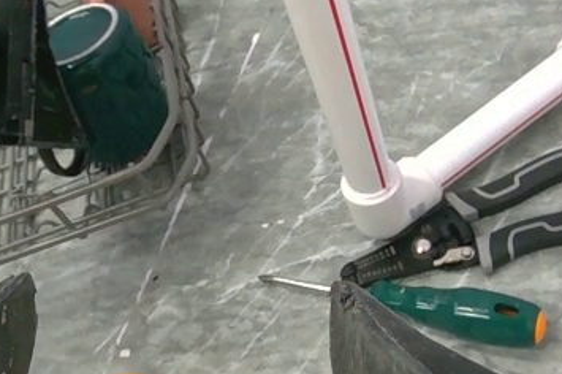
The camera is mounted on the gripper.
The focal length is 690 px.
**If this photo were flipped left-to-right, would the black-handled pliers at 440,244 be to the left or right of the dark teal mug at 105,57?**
left

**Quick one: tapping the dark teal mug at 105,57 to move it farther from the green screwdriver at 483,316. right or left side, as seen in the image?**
right

